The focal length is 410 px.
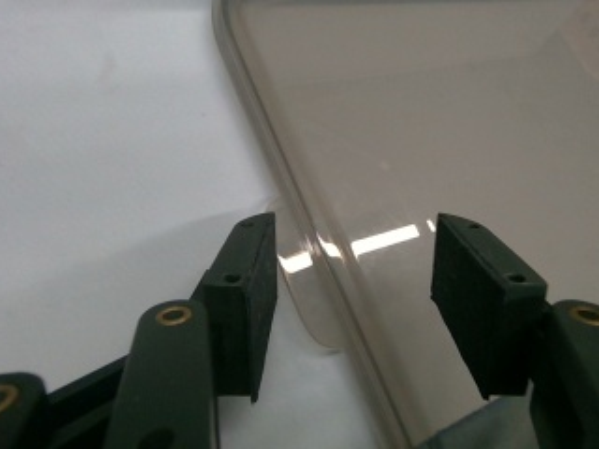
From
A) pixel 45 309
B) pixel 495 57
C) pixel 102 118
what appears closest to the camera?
pixel 45 309

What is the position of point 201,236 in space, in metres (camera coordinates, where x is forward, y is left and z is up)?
(0.111, 0.027, -0.003)

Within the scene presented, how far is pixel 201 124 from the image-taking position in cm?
12.7

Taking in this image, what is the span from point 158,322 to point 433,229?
9.1 centimetres

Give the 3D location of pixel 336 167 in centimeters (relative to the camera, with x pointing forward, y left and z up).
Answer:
(13.5, -1.2, 1.9)

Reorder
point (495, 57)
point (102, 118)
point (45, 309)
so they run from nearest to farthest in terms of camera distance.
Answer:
point (45, 309), point (102, 118), point (495, 57)

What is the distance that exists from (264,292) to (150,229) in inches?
1.78

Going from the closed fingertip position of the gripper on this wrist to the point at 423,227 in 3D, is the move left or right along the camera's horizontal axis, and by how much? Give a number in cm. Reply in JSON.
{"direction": "right", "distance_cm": 2.5}

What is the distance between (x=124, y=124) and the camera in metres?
0.12

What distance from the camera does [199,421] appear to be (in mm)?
46

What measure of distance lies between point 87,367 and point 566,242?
0.496 feet

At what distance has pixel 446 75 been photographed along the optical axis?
0.556 ft

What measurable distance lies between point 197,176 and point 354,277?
5.4cm

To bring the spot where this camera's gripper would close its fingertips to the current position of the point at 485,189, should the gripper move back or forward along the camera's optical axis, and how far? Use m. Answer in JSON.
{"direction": "forward", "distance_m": 0.027}

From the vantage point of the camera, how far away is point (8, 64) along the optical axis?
0.396ft

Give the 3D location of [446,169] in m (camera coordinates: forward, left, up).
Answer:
(0.142, -0.052, 0.020)

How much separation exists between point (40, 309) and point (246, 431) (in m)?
0.06

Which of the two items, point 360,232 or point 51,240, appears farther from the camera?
point 360,232

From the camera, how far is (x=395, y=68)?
6.41 inches

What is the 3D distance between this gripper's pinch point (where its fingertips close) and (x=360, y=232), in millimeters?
14

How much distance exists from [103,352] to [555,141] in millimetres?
181

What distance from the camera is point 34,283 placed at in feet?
0.32

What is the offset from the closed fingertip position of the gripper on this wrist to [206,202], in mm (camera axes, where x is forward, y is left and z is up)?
(3, 40, 14)

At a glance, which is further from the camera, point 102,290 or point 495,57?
point 495,57

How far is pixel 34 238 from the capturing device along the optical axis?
0.10m

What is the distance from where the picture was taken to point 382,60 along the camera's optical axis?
6.40 inches

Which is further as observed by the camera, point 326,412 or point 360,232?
point 360,232
